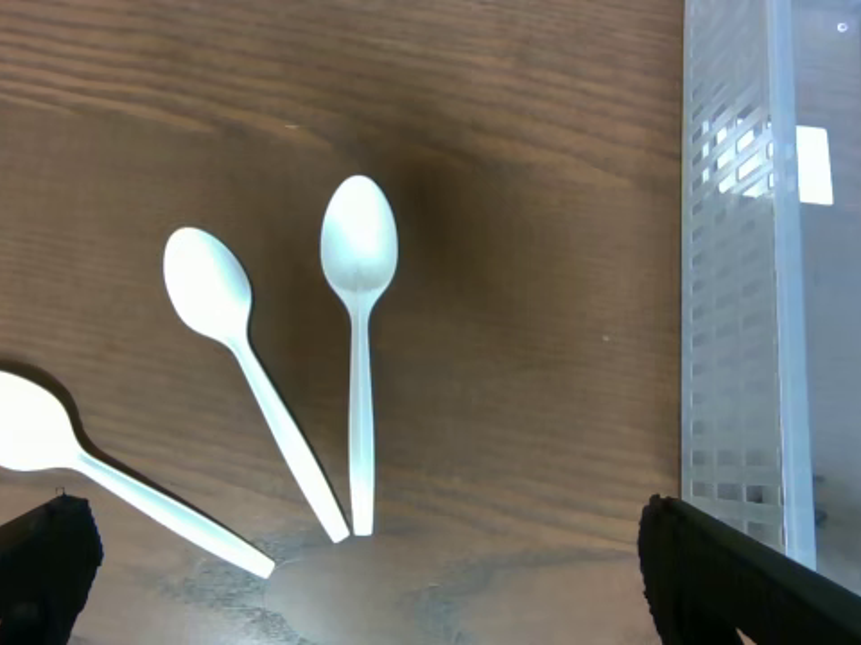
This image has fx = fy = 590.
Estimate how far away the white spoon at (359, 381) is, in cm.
28.0
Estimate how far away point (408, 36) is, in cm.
32.1
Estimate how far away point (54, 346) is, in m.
0.28
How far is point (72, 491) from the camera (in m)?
0.26
